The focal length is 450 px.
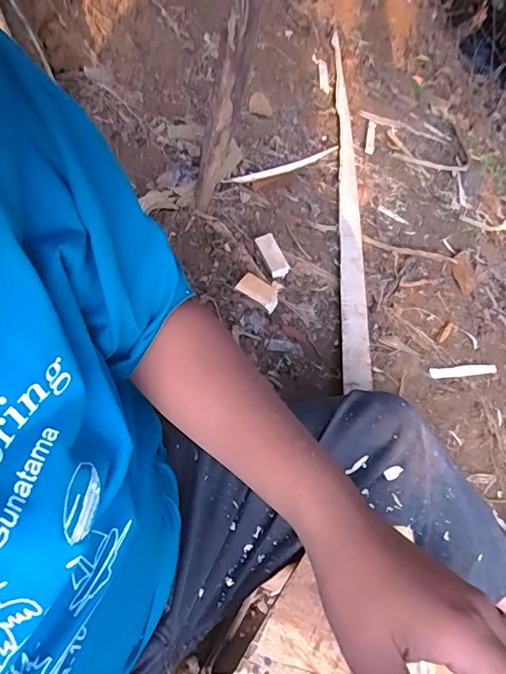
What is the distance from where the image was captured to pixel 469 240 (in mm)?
1243

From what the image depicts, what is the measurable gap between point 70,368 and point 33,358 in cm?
2.4

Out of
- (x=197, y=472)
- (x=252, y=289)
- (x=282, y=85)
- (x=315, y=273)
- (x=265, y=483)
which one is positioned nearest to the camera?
(x=265, y=483)

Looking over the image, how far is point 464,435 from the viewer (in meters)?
0.862

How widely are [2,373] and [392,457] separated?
44.9 cm

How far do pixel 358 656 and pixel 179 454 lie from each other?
28.5 centimetres

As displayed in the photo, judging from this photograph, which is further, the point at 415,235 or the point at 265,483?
the point at 415,235

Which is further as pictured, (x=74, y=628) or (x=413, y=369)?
(x=413, y=369)

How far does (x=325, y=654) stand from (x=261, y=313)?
22.50 inches

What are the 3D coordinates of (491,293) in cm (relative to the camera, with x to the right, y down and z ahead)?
(60.2, -10.9, 114.5)

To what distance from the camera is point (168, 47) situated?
1.337 metres

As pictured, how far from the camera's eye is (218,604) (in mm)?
435

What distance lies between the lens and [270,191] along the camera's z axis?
42.96 inches

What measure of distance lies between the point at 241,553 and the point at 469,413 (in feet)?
2.025

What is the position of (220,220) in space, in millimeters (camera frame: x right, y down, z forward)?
(-68, -249, 967)

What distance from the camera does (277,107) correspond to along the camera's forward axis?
1.422 m

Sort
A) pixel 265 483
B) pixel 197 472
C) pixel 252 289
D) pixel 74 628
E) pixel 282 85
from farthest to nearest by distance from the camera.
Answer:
pixel 282 85, pixel 252 289, pixel 197 472, pixel 265 483, pixel 74 628

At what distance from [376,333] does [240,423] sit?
65.8cm

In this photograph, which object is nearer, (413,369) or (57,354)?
(57,354)

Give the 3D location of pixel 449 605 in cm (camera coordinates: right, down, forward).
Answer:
(9.8, 13.4, 22.6)

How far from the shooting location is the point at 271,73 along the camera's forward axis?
4.966 ft

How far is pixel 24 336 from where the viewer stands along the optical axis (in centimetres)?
22.2

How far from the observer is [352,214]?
3.591 ft
